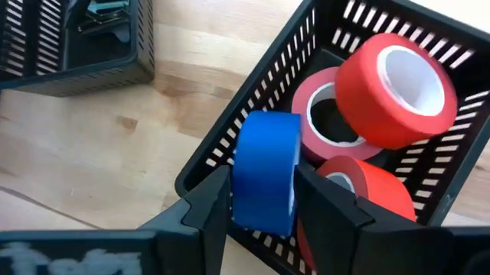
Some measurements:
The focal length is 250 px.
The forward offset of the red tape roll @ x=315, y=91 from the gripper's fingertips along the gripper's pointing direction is 6 cm.
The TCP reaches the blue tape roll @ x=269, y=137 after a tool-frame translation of 0 cm to the right, 2 cm up and 0 cm forward.
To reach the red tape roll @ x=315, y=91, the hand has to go right.
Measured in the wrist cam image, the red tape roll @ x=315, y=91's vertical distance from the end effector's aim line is 3 cm up.
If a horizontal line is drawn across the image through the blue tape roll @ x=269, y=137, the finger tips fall below it.
